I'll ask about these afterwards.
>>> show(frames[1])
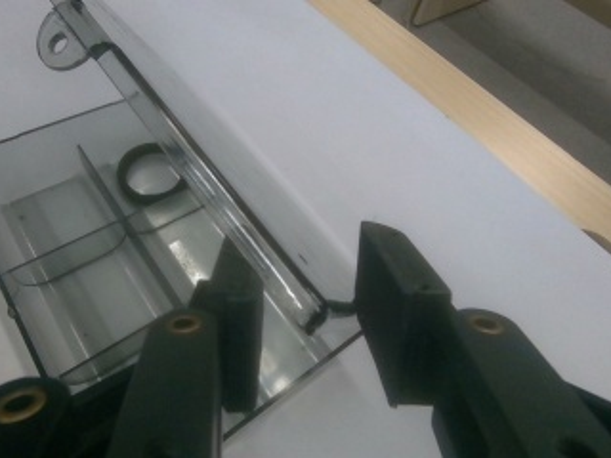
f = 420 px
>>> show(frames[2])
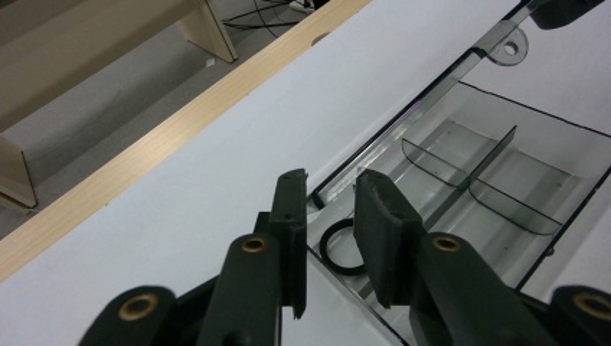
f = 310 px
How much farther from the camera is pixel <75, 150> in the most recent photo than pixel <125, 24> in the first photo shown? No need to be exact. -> 1377 mm
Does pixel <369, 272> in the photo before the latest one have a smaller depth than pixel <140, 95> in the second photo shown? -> yes
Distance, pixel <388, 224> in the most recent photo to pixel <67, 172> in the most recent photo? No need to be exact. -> 1979 mm
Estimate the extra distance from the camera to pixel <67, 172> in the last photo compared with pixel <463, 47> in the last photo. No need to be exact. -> 1267 mm
